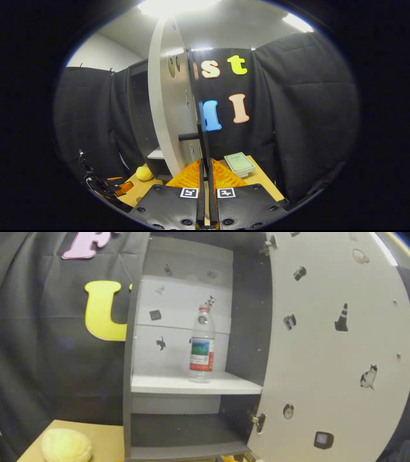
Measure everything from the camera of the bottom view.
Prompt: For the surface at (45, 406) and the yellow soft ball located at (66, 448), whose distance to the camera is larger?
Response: surface at (45, 406)

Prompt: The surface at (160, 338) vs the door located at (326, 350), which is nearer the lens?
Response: door located at (326, 350)

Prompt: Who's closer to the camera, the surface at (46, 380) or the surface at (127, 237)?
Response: surface at (46, 380)

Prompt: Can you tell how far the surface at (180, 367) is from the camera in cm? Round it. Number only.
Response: 72

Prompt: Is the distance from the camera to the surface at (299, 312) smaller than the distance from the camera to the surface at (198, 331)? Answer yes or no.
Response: yes

